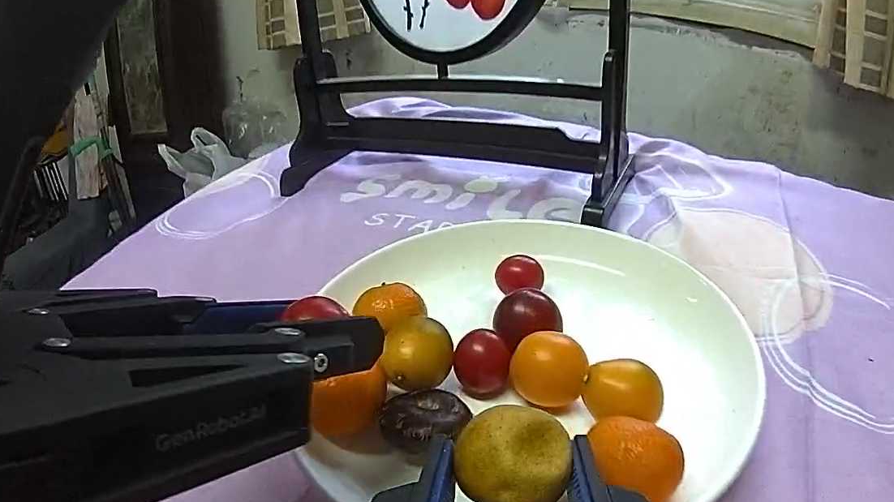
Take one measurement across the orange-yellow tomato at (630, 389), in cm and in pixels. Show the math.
Physical size ~ 3.7 cm
Edges: (583, 387), (662, 391)
Size in the image = sqrt((662 - 583)**2 + (391 - 387)**2) = 79 px
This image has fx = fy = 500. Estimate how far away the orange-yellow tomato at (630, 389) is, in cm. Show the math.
Distance from the camera = focal length * physical size / size in the image = 500 * 3.7 / 79 = 23.4 cm
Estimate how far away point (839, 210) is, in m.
0.406
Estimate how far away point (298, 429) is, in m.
0.090
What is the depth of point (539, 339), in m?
0.243
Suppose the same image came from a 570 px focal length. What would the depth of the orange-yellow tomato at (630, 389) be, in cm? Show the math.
Distance from the camera = focal length * physical size / size in the image = 570 * 3.7 / 79 = 26.7 cm
